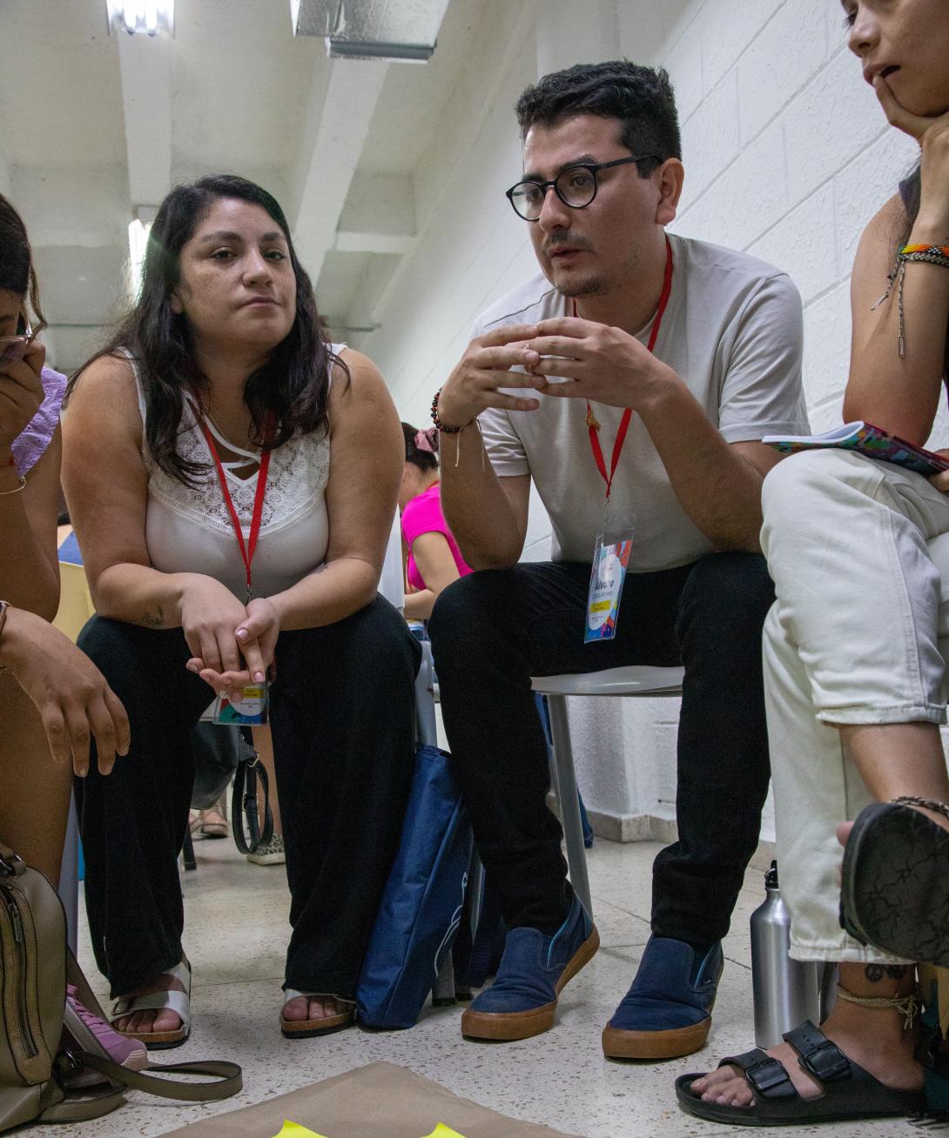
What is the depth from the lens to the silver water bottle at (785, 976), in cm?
106.2
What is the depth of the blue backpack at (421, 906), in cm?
134.9
